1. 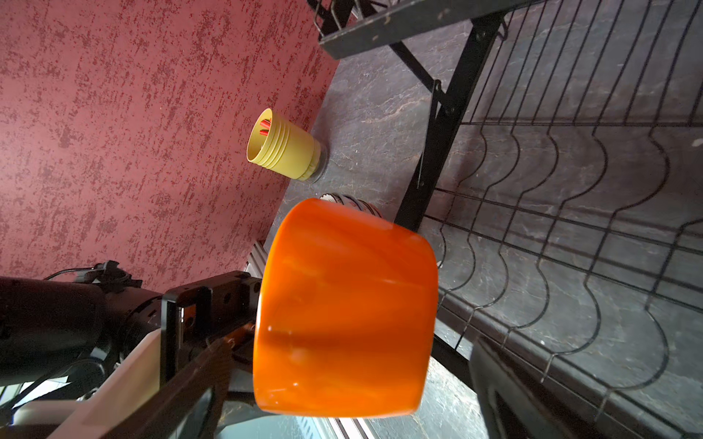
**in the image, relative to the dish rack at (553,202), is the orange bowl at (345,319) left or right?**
left

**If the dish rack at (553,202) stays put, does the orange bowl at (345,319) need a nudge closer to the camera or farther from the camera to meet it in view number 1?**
farther

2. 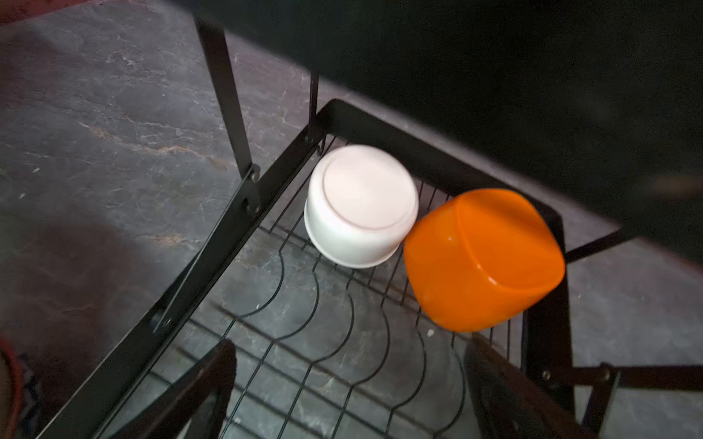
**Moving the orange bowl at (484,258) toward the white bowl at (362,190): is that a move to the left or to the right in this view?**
left

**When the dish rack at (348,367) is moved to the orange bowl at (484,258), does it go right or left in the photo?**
right

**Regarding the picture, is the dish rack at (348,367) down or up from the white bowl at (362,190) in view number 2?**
down

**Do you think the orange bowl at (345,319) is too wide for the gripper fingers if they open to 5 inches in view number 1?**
No

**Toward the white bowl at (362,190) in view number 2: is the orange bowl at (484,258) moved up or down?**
up

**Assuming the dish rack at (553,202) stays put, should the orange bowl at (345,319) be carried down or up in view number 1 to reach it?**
up

